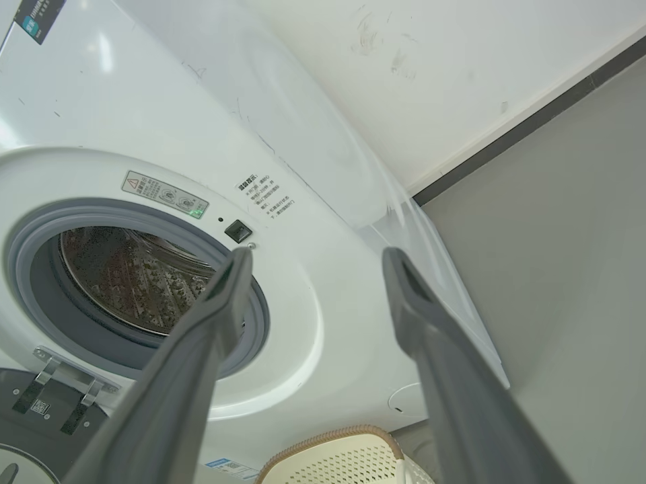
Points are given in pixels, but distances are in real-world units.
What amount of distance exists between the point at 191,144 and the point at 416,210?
65.0 centimetres

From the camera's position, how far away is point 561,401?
0.48 metres

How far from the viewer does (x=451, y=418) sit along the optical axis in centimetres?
6.5

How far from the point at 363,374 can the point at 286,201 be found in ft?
0.98

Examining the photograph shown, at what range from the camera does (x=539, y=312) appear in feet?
1.90

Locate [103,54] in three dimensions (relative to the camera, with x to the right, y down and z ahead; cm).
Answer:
(-16.6, -14.3, 24.0)

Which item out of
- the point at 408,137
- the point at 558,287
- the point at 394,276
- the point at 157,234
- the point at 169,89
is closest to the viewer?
the point at 394,276

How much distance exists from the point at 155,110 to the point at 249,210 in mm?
115

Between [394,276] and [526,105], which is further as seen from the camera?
[526,105]

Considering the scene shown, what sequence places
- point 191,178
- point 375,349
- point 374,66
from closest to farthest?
point 191,178 < point 375,349 < point 374,66

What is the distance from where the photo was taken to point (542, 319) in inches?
22.44

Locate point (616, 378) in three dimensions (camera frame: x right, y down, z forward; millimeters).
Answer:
(399, 186, 449)

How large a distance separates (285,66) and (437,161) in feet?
1.79

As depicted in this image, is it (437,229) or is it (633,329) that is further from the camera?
(437,229)

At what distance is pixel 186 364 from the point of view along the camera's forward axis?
0.234ft

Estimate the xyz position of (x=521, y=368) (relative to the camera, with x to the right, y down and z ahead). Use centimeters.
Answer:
(32.1, 20.5, 54.4)

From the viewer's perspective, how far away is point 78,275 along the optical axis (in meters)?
0.53

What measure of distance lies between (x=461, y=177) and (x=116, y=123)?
2.948ft

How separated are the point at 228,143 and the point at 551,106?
89.7 cm

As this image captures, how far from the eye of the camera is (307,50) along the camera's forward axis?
0.78m

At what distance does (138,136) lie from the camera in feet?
0.91

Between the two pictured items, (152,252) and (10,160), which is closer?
(10,160)

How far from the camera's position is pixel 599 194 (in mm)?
637
